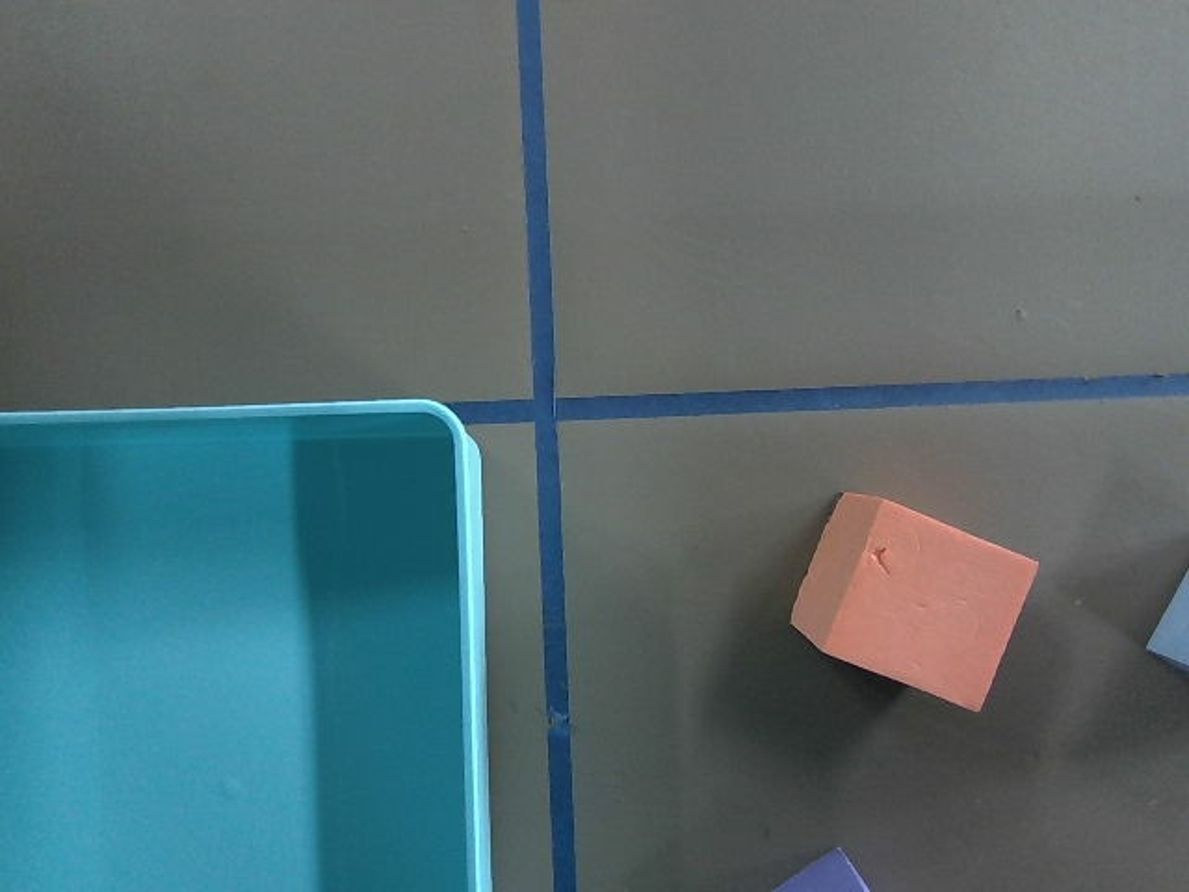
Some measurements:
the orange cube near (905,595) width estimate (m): 0.08
